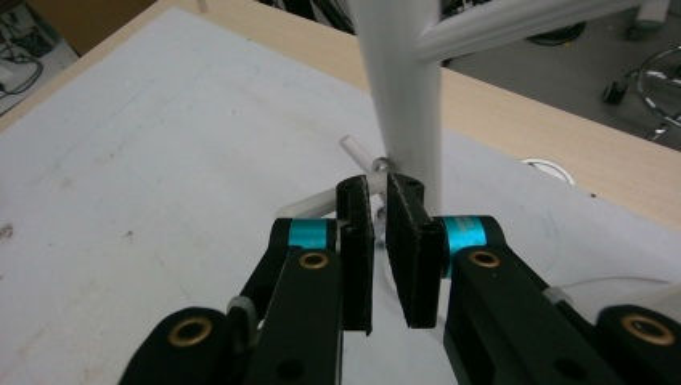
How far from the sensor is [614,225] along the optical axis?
0.755 ft

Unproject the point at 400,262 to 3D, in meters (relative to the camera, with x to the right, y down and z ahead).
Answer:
(0.015, 0.018, 0.087)

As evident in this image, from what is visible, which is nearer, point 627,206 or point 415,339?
point 415,339

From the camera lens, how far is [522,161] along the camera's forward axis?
0.927 ft

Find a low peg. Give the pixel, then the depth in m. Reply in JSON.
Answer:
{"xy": [358, 149], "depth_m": 0.171}

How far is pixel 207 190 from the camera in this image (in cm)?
32.5

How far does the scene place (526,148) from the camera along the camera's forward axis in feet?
0.951

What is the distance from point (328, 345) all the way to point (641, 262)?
0.253m

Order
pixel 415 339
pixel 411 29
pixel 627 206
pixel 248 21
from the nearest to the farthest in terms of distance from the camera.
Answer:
1. pixel 411 29
2. pixel 415 339
3. pixel 627 206
4. pixel 248 21

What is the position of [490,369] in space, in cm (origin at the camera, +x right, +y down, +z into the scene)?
(2.5, 3.0, 5.8)

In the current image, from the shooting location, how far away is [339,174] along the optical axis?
301 millimetres

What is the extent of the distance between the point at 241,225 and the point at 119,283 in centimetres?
11.5

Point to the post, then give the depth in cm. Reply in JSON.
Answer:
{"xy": [405, 97], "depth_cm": 9.3}

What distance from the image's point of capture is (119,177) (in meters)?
0.362

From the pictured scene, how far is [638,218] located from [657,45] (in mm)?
1434

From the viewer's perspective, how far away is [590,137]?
0.942 ft

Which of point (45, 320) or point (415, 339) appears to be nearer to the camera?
point (415, 339)

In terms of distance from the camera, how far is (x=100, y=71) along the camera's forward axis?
0.479 meters

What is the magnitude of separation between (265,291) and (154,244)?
277mm
